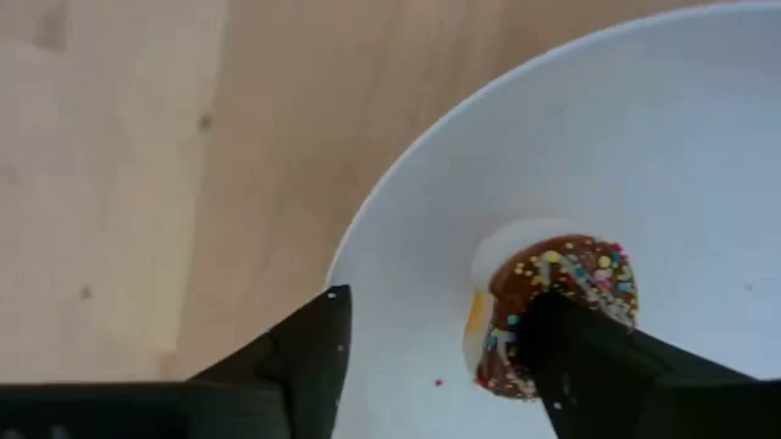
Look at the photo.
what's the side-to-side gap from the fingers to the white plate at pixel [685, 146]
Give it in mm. Something like 60 mm right.
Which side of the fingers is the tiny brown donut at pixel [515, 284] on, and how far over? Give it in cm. Roughly 2.0 cm right for the tiny brown donut at pixel [515, 284].
